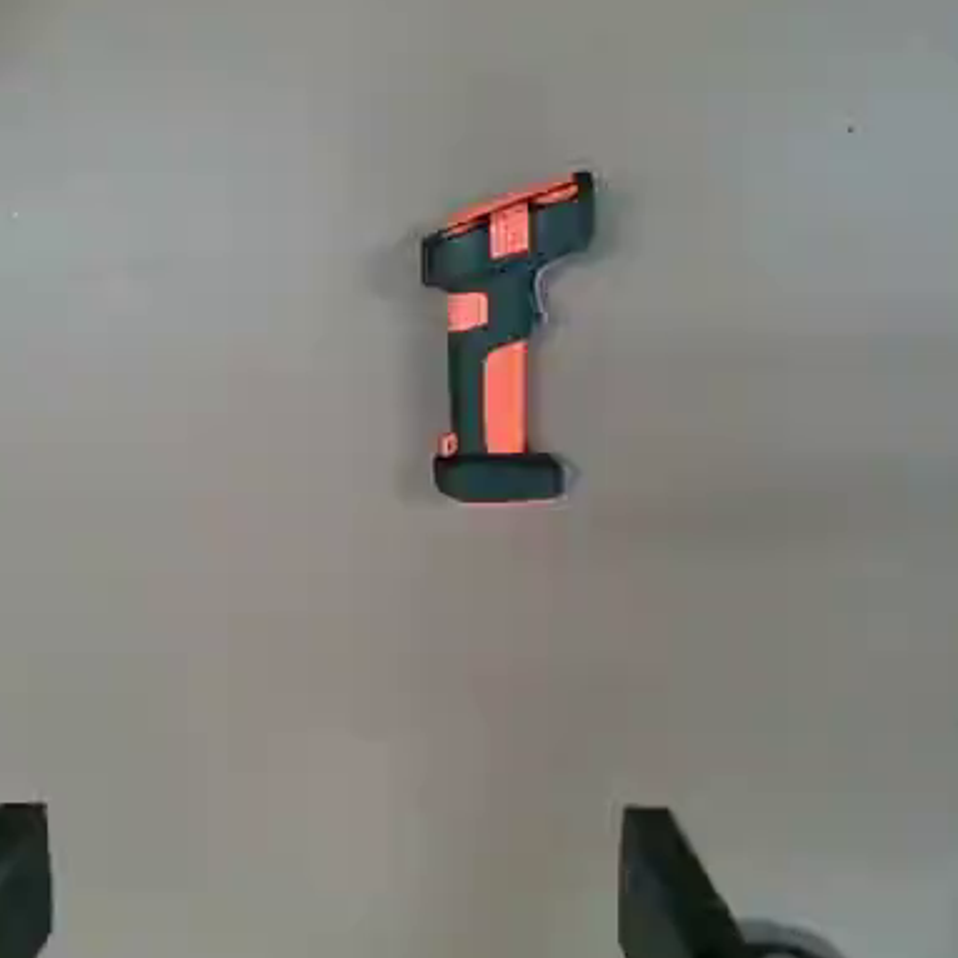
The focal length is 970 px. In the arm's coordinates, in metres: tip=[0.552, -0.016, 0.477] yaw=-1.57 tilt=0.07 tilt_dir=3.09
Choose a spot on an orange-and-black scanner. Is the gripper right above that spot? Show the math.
Orange-and-black scanner: pixel (491, 253)
Going straight down, the gripper lands at: (394, 438)
Offset right in the image ≈ 0.056 m
Offset up in the image ≈ 0.111 m
Image right, in the arm's axes = (cos(yaw), sin(yaw)) = (cos(-1.57), sin(-1.57)) = (0.001, -1.000)
Image up, in the arm's axes = (-sin(yaw), cos(yaw)) = (1.000, 0.001)
Move = offset right × image right + offset up × image up = 0.056 × (0.001, -1.000) + 0.111 × (1.000, 0.001) = (0.111, -0.056) m
New position = tip + move = (0.552, -0.016) + (0.111, -0.056) = (0.663, -0.072) m
Length of the move = √(0.111² + (-0.056)²) = 0.124 m
Lined up (within 0.02 m)? 0.124 ≥ 0.02, so no
